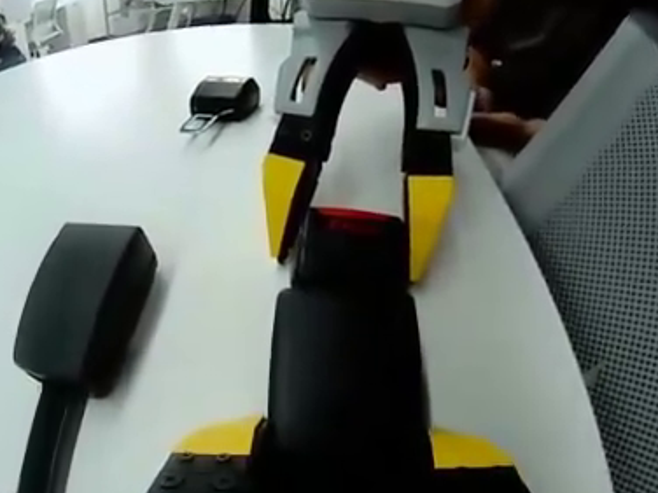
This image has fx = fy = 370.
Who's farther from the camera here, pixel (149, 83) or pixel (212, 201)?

pixel (149, 83)

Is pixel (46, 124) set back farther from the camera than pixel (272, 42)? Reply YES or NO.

NO

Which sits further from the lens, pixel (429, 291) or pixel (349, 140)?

pixel (349, 140)

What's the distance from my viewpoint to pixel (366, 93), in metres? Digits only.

0.339

